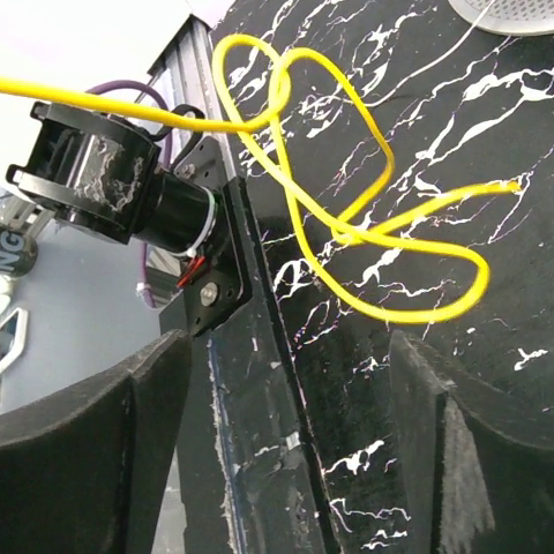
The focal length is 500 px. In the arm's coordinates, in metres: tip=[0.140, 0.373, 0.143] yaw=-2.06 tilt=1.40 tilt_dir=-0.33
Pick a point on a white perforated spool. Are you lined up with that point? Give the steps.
White perforated spool: at (531, 22)
Spot straight below the gripper: (476, 410)
Error right in the image ≈ 0.072 m
Error up in the image ≈ 0.200 m
Image right, in the arm's axes = (cos(yaw), sin(yaw)) = (cos(-2.06), sin(-2.06)) = (-0.470, -0.883)
Image up, in the arm's axes = (-sin(yaw), cos(yaw)) = (0.883, -0.470)
Move = error right * image right + error up * image up = 0.072 * (-0.470, -0.883) + 0.200 * (0.883, -0.470) = (0.143, -0.158) m
Target = tip + move = (0.140, 0.373) + (0.143, -0.158) = (0.283, 0.215) m
Length of the move = sqrt(0.143^2 + (-0.158)^2) = 0.213 m
Lined up (within 0.02 m)? 0.213 >= 0.02, so no
